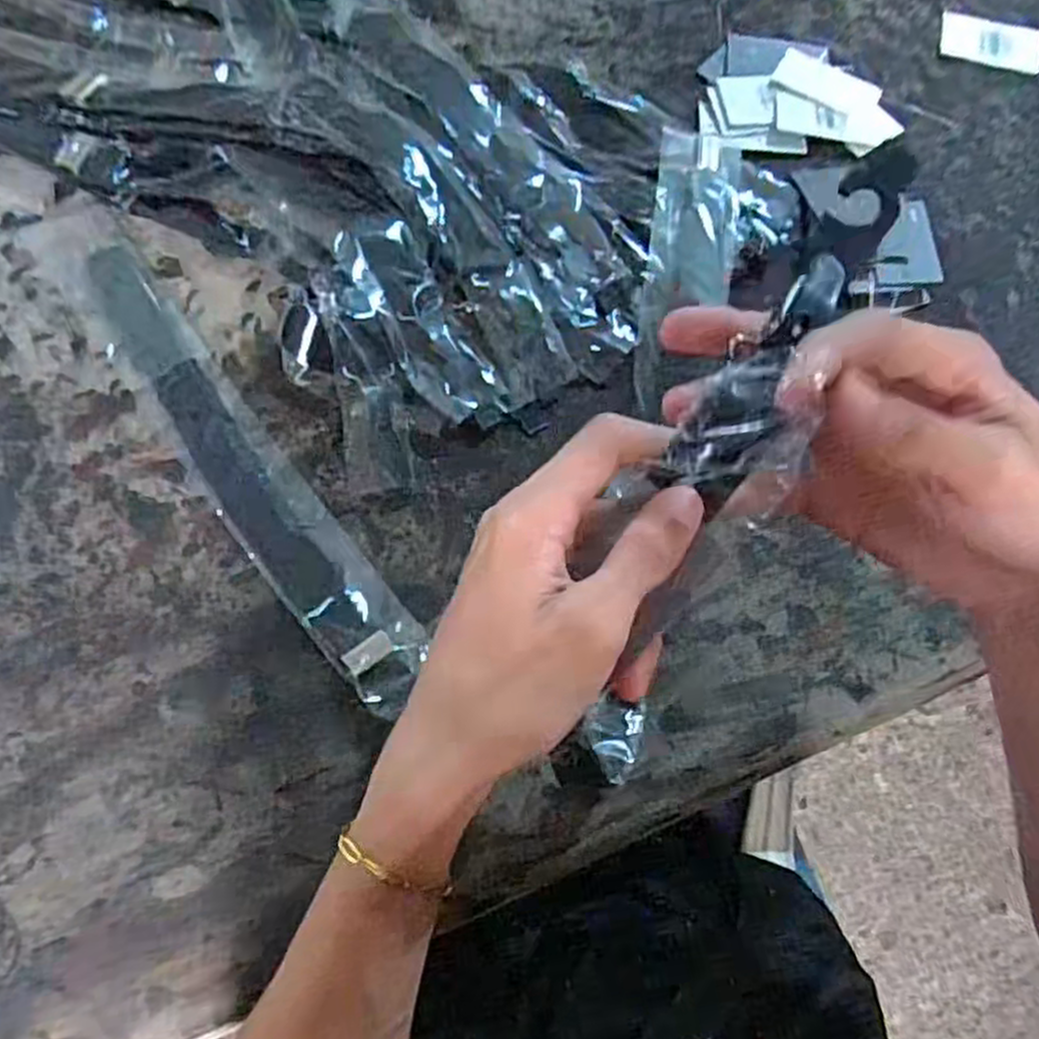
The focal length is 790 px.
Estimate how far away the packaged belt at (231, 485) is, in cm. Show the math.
Edges: (51, 220), (407, 696)
True span ≈ 34.3 cm
Span in the image = √((407 − 51)² + (696 − 220)²) = 594 px
Distance = focal length × true span ÷ span in the image = 790 × 34.3 ÷ 594 = 45.6 cm
